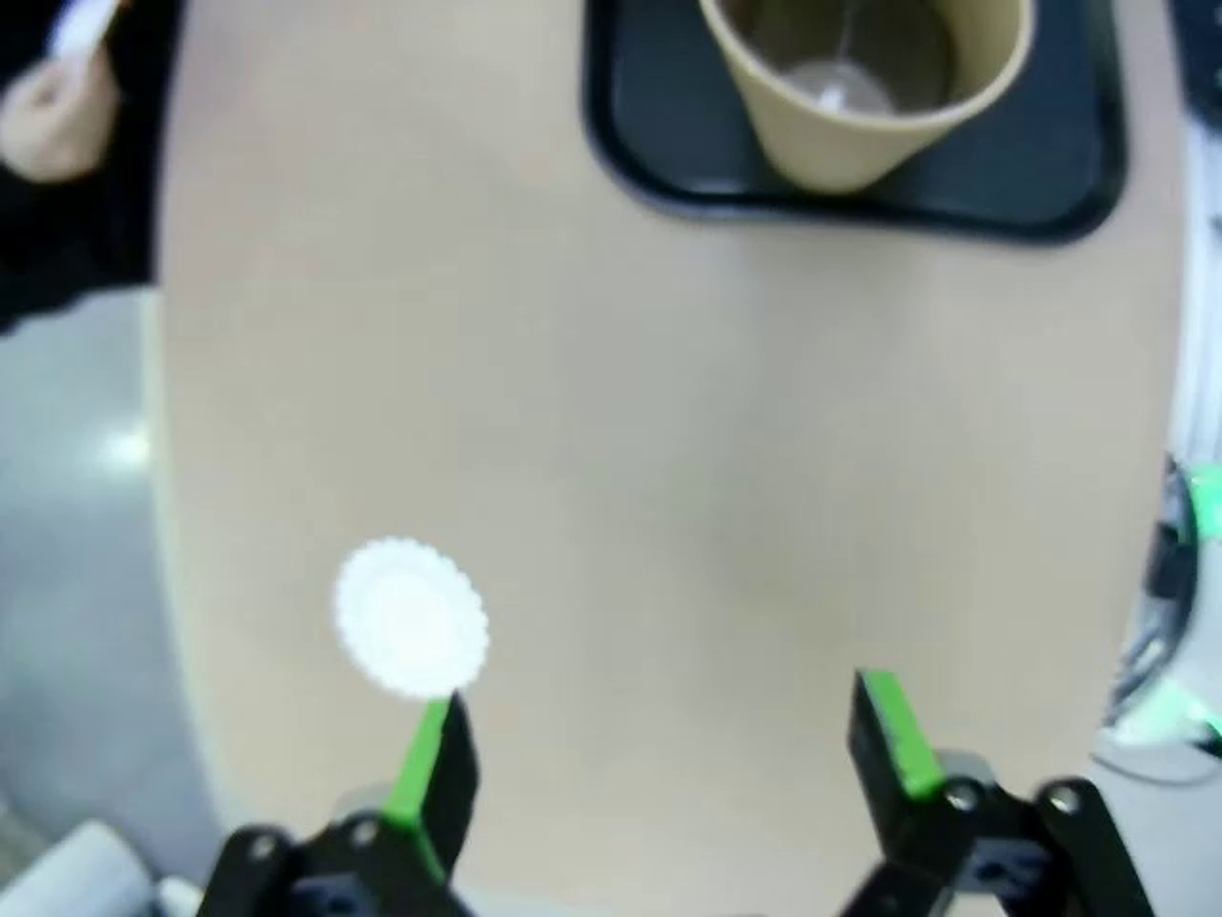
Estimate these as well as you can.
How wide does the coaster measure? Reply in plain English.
The real width of the coaster is roughly 10.3 cm.
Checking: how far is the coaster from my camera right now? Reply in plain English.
Along the camera's viewing axis, the coaster is 38.9 cm out.
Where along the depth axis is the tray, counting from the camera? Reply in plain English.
The picture puts the tray at a depth of 30.3 cm.
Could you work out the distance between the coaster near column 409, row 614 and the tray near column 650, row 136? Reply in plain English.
The Euclidean distance from the coaster to the tray measures 29.0 cm.
